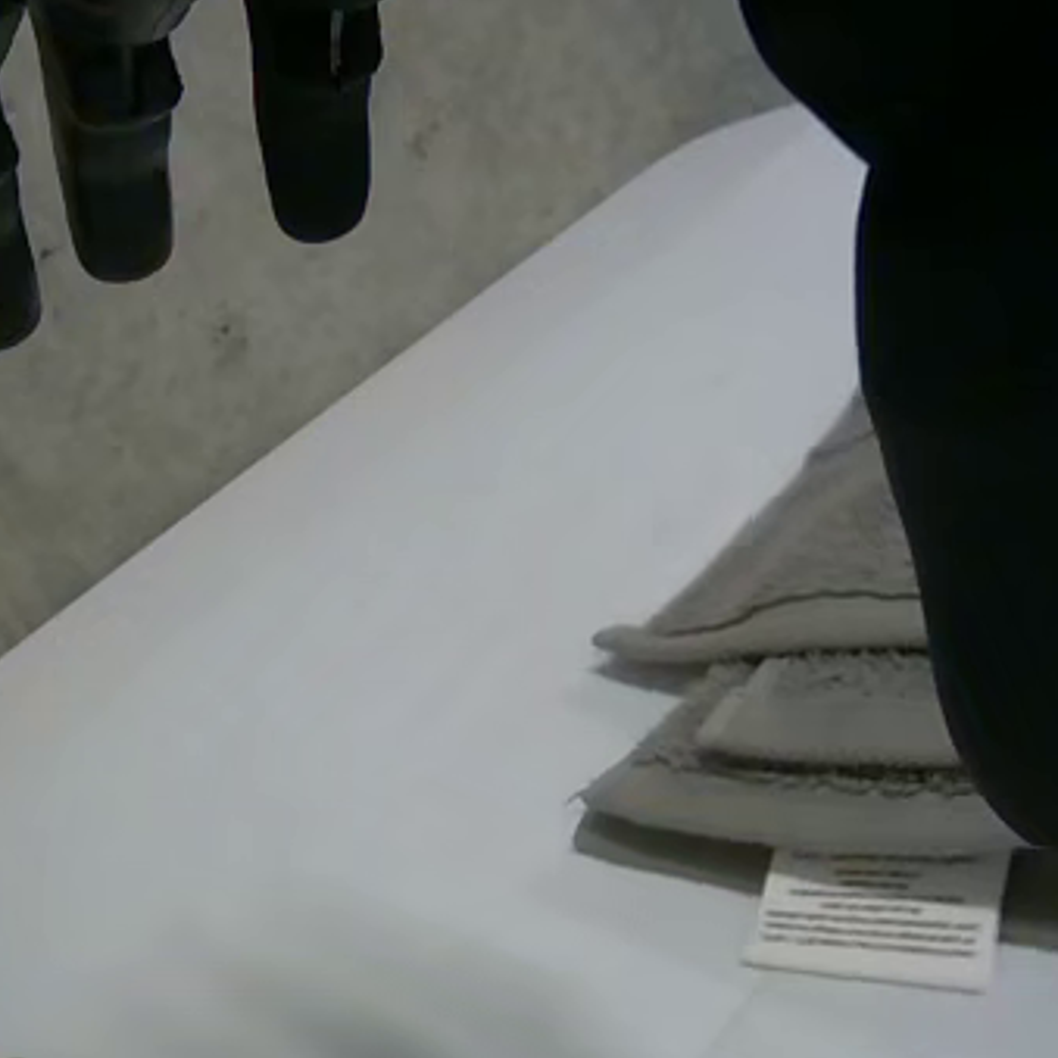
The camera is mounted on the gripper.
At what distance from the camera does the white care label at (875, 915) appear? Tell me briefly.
Estimated at 23.1 centimeters.
